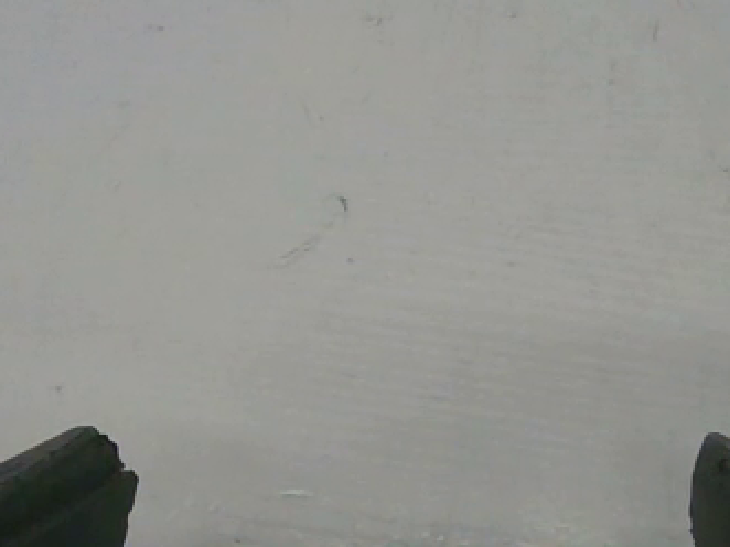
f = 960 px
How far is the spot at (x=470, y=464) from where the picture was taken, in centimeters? roughly 18.8 cm
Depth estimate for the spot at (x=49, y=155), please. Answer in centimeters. roughly 23.5 cm
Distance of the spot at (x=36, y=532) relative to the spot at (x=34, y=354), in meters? roughly 0.100 m
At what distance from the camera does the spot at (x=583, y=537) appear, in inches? roughly 7.0 in
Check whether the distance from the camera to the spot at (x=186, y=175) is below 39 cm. yes
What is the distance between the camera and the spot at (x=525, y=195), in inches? roughly 8.6 in
